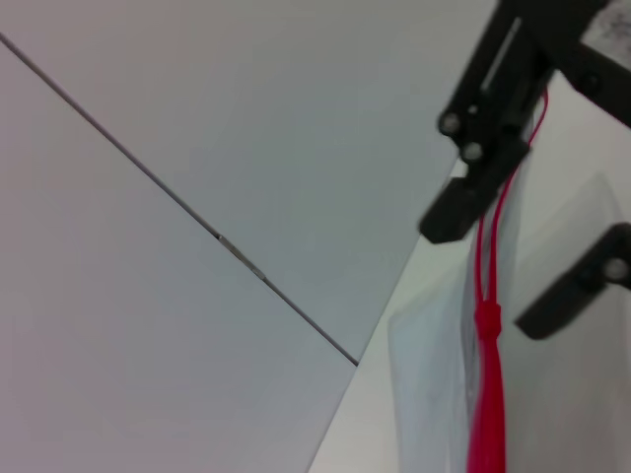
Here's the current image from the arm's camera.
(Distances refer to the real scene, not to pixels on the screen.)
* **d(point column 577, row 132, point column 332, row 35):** 22.2 centimeters
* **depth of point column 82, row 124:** 34.0 centimeters
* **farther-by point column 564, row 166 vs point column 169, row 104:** 11.8 centimeters
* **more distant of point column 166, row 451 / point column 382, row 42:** Point column 382, row 42
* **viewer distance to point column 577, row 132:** 50.8 centimeters
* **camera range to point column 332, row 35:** 46.2 centimeters
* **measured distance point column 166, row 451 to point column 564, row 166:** 37.1 centimeters
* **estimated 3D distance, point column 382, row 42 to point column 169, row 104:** 20.9 centimeters
